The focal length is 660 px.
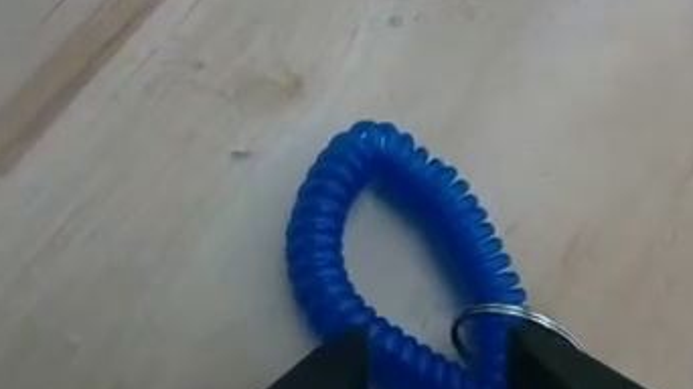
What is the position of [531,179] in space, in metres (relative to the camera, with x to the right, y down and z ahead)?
(0.039, -0.003, 0.135)

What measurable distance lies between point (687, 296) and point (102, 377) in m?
0.111

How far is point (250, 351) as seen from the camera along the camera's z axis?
11.4 cm

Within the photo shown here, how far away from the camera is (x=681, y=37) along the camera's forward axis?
0.517 feet

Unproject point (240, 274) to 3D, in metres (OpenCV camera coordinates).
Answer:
(-0.019, 0.015, 0.120)

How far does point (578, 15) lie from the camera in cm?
15.7

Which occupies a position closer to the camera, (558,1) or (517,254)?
(517,254)

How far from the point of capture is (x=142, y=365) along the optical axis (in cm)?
11.1

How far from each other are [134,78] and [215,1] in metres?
0.026

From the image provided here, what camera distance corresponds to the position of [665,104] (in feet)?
0.485

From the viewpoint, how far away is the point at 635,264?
12.9 centimetres

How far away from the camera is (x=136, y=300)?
11.6 cm

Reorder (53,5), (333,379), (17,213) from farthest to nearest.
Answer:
(53,5) → (17,213) → (333,379)

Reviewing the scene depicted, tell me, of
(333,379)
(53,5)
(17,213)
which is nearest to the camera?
(333,379)

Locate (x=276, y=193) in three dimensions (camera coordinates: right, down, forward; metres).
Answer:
(-0.013, 0.000, 0.128)

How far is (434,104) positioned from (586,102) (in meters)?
0.035

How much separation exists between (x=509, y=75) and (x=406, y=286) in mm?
56

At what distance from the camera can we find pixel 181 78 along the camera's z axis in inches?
5.39

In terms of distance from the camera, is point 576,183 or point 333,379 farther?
point 576,183

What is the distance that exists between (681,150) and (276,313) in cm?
9.6

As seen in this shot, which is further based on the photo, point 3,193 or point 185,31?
point 185,31

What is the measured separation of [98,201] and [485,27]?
0.301ft

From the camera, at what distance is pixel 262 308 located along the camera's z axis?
0.385 feet
